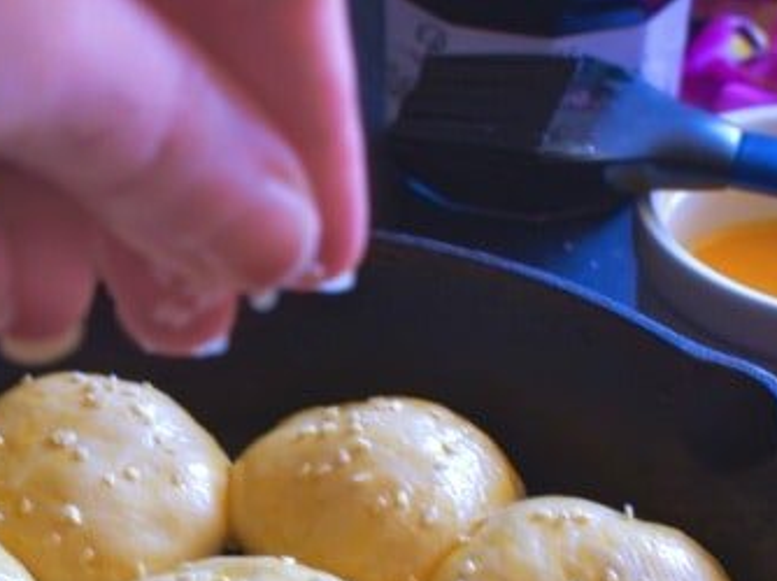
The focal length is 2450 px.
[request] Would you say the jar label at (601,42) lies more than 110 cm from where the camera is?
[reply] no
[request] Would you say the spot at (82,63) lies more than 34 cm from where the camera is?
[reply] no
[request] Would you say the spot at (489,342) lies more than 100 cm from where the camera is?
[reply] no
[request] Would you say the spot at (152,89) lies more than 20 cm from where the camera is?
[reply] yes
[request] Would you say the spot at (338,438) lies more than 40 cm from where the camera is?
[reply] yes
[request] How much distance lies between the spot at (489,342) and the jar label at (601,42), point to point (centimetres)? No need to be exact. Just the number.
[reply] 11
